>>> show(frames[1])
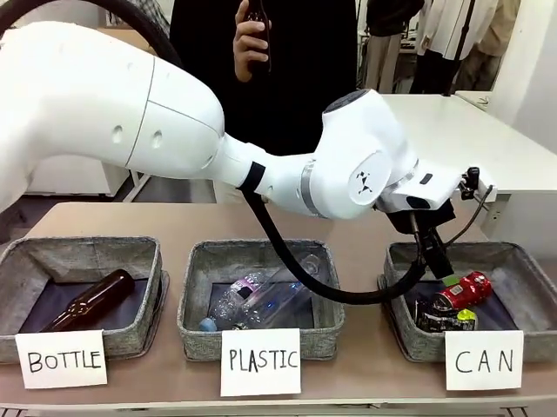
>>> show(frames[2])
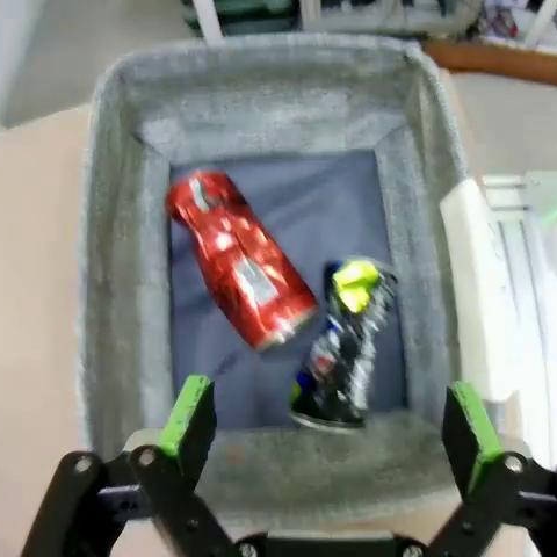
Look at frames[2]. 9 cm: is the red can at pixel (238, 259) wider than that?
No.
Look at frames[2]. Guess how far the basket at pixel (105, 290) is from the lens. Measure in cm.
23.1
